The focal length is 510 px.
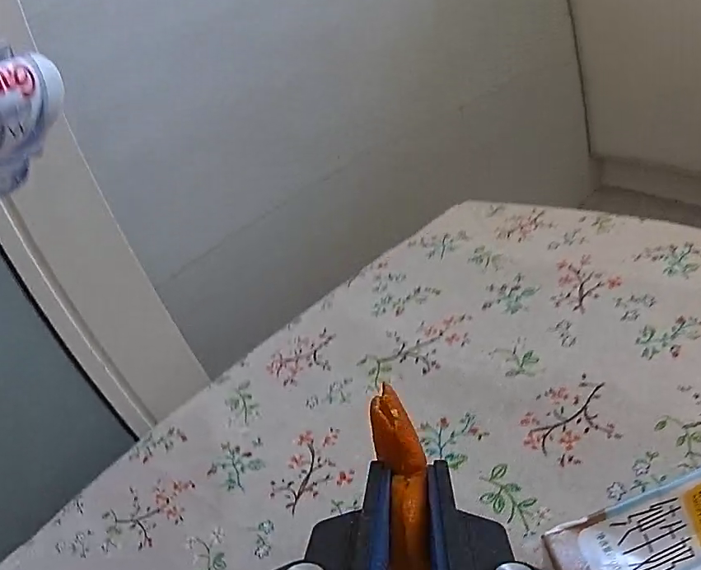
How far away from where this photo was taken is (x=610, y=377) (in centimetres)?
25.4

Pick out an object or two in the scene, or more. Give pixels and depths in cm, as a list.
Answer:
- orange peel (396,436): 11.3 cm
- floral tablecloth (665,320): 27.0 cm
- crushed milk carton (689,530): 15.3 cm

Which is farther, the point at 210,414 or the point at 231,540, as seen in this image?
the point at 210,414

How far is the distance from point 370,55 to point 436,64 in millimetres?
112

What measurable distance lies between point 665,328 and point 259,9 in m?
0.47

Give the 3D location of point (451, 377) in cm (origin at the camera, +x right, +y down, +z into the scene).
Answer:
(6.2, 5.6, 30.2)

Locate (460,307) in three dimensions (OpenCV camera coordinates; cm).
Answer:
(7.8, 1.6, 35.6)

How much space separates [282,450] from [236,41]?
0.39 m

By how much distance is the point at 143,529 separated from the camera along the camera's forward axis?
0.28 metres

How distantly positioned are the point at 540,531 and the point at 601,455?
52 millimetres

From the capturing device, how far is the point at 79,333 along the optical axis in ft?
1.07

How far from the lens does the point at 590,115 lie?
0.88m

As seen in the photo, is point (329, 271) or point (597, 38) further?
point (597, 38)

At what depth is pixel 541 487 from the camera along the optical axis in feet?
0.73

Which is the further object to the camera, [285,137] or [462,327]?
[285,137]

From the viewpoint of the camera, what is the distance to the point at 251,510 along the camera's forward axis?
0.881 feet

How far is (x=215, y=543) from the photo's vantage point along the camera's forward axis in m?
0.26

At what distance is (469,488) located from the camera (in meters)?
0.24
